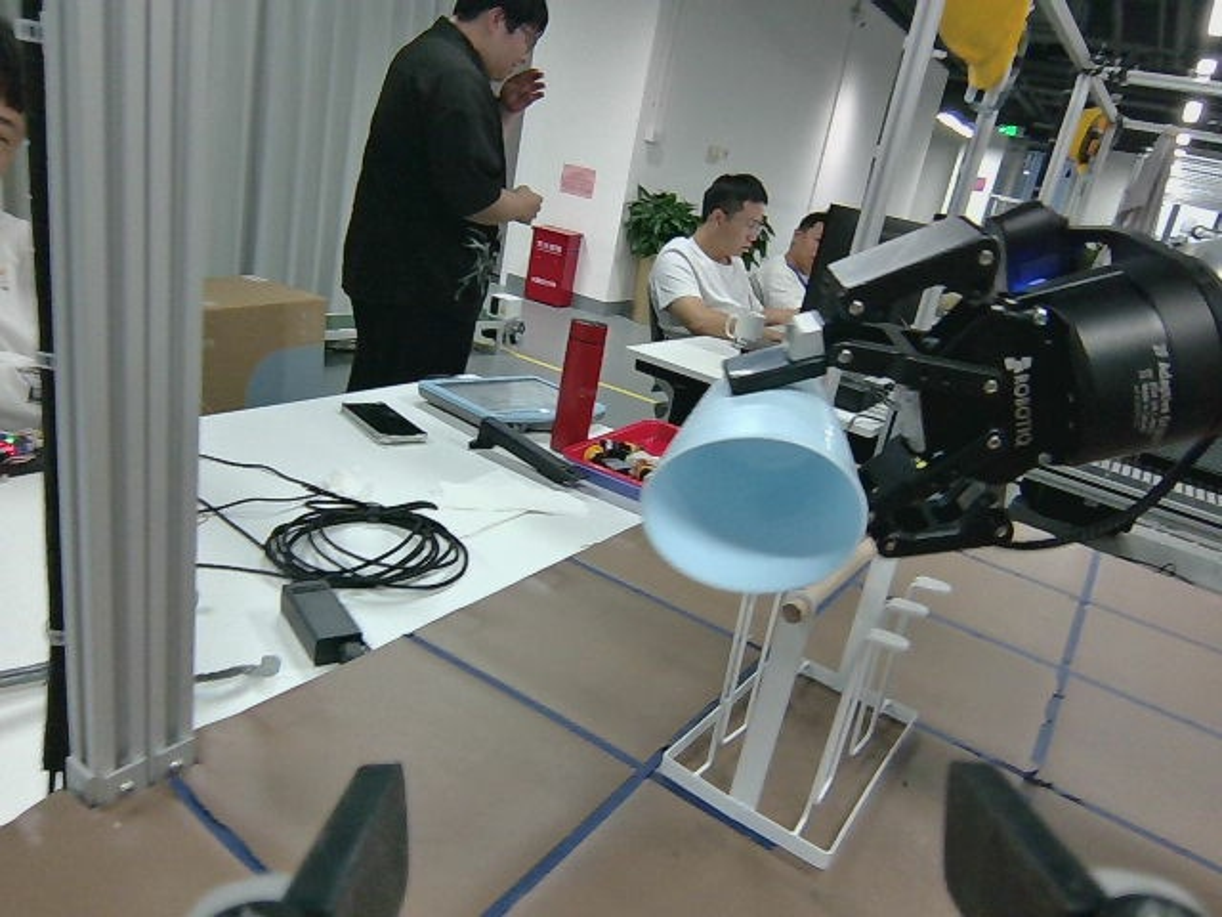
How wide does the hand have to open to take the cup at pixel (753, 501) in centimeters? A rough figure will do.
9 centimetres wide.
